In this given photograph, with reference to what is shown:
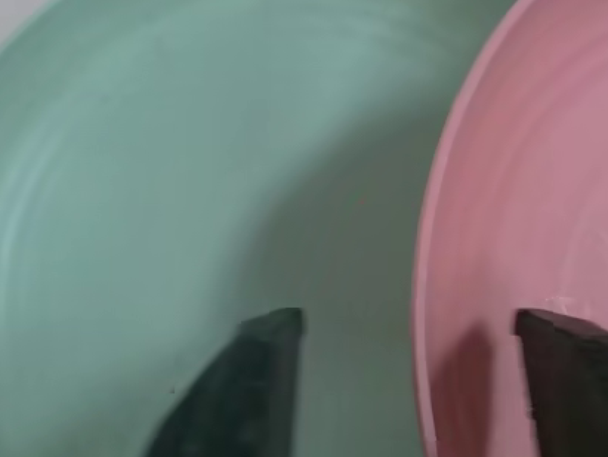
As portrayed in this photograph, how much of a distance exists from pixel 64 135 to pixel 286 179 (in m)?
0.058

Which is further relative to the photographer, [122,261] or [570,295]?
[122,261]

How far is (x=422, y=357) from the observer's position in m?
0.088

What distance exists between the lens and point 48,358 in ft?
0.465

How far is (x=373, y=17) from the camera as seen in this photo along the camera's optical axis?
160 millimetres

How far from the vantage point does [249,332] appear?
9.2 cm

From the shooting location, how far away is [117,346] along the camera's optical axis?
0.142 metres

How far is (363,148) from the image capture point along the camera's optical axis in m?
0.149

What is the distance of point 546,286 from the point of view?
119 millimetres

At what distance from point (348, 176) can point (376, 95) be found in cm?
2.3

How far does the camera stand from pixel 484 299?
11.4cm

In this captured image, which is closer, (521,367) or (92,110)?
(521,367)

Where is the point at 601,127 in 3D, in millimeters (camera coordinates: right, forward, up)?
(66, 126, 23)

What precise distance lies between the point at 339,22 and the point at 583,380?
11.7 cm

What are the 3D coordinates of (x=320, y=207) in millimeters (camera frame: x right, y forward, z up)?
(4, 146, 5)

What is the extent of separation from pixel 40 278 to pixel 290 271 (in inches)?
2.38

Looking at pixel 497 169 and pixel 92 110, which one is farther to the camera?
pixel 92 110

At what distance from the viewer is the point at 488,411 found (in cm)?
10.1

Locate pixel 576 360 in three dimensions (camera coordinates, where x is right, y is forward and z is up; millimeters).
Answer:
(39, 79, -19)

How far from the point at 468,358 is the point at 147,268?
0.267 ft
